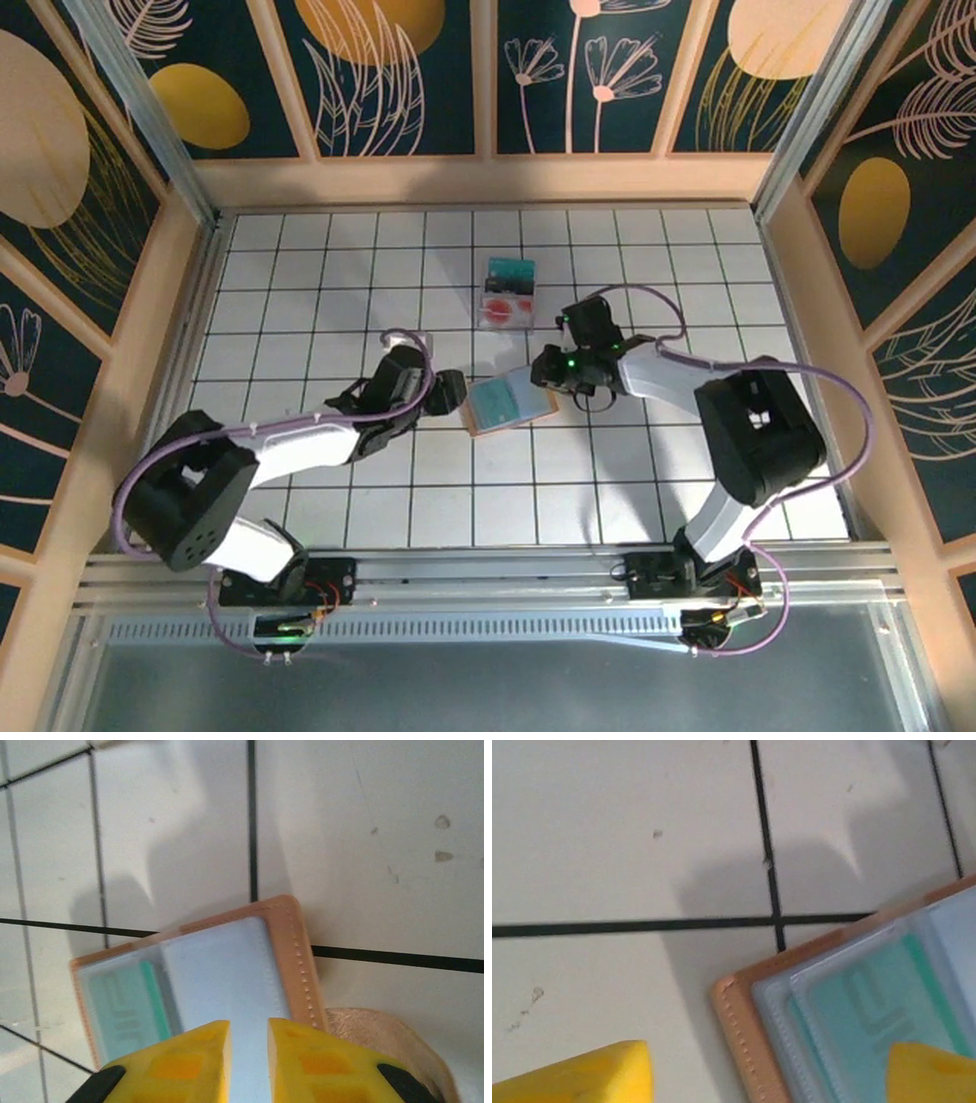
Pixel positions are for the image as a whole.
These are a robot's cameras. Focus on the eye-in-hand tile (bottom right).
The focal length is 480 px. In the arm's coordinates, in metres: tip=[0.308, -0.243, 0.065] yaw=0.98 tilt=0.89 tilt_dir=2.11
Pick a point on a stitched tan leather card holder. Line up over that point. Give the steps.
Stitched tan leather card holder: at (739, 1046)
Where the gripper would land: (675, 1060)
Gap right in the picture: about 0.019 m
Gap up in the picture: about 0.004 m
Picture right, in the arm's axes = (cos(yaw), sin(yaw)) = (cos(0.98), sin(0.98)) = (0.557, 0.830)
Picture up, in the arm's axes = (-sin(yaw), cos(yaw)) = (-0.830, 0.557)
Move = gap right * picture right + gap up * picture up = 0.019 * (0.557, 0.830) + 0.004 * (-0.830, 0.557) = (0.007, 0.018) m
Goal = tip + move = (0.308, -0.243) + (0.007, 0.018) = (0.315, -0.225) m
Length of the move = sqrt(0.007^2 + 0.018^2) = 0.019 m
Lined up before the move (within 0.02 m)? 0.019 < 0.02, so yes
